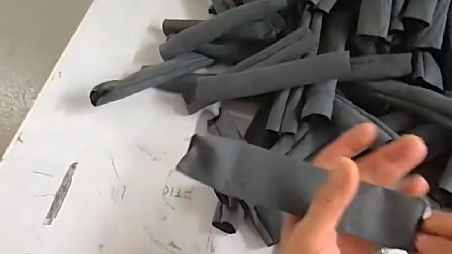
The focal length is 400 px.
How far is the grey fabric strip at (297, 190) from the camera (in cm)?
29.7
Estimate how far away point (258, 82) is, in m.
0.473
